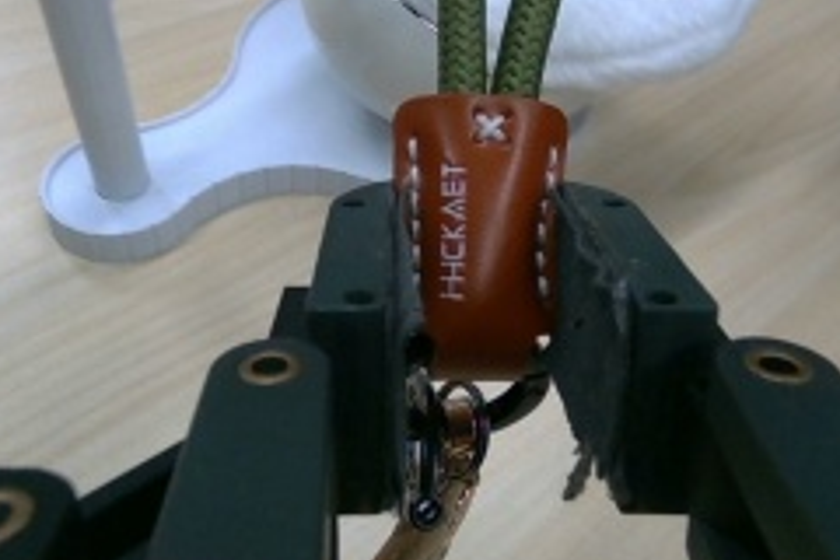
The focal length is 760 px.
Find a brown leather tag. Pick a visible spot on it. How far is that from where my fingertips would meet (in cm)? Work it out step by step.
Where the fingertips would meet: at (481, 243), depth ≈ 11.4 cm
Brown leather tag: at (481, 145), depth ≈ 10.2 cm
Forward = object depth - fingertip depth = 10.2 - 11.4 = -1.2 cm
Right of the fingertips ≈ -0.1 cm
Down from the fingertips ≈ -1.4 cm
Straight-line distance = √(forward² + right² + down²) = √((-1.2)² + (-0.1)² + (-1.4)²) = 1.8 cm
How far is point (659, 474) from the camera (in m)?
0.079
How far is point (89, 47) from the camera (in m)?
0.238
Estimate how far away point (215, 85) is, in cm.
35.4
